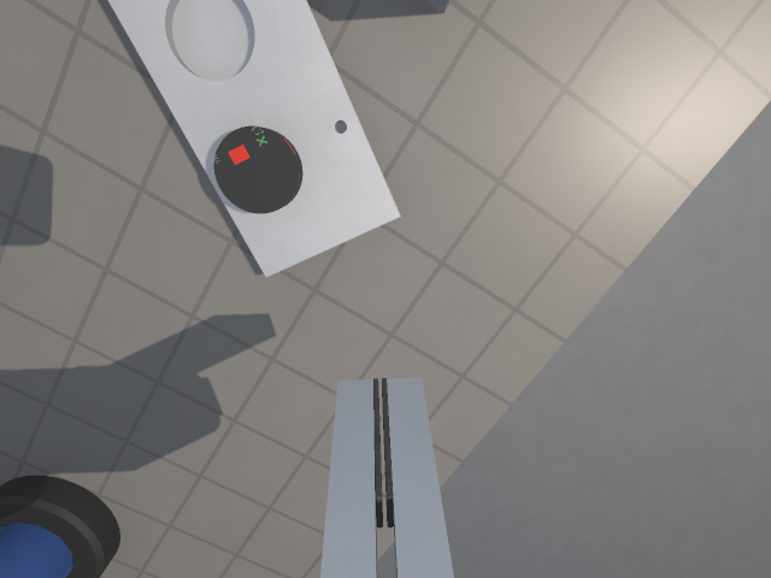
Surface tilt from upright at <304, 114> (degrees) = 90
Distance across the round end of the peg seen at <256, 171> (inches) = 1.5
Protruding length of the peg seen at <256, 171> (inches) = 0.4
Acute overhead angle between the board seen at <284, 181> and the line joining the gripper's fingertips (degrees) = 67
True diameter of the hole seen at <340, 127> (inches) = 0.2
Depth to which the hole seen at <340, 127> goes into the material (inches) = 0.3
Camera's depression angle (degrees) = 72
